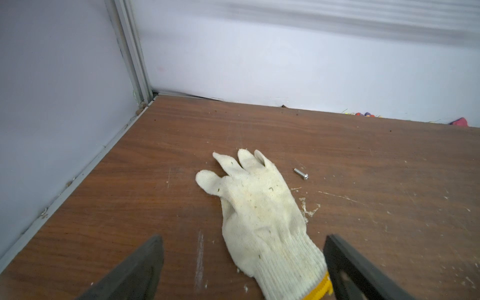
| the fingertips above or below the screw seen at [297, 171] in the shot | below |
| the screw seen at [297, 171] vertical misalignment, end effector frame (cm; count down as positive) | 6.8 |
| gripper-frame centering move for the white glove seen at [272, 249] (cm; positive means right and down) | [3.4, 8.6] |
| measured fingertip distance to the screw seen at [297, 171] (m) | 0.202 |
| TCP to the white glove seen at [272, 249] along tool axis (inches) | 2.1 |
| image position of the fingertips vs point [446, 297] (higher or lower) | higher |
